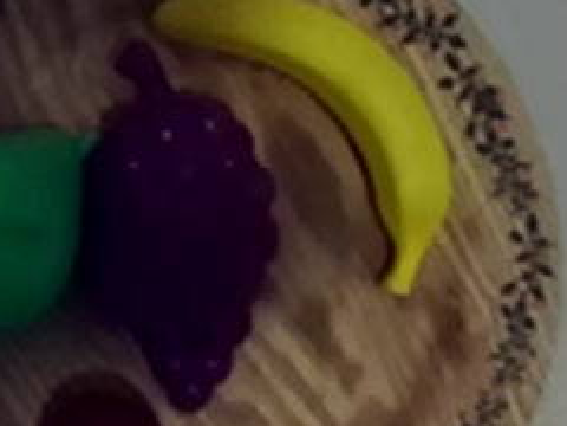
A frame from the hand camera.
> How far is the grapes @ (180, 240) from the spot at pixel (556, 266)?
0.177 meters
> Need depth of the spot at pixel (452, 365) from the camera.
0.377 meters
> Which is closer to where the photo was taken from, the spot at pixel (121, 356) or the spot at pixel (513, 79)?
The spot at pixel (121, 356)
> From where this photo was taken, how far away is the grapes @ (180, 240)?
0.303 meters
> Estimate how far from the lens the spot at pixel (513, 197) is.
0.387 meters
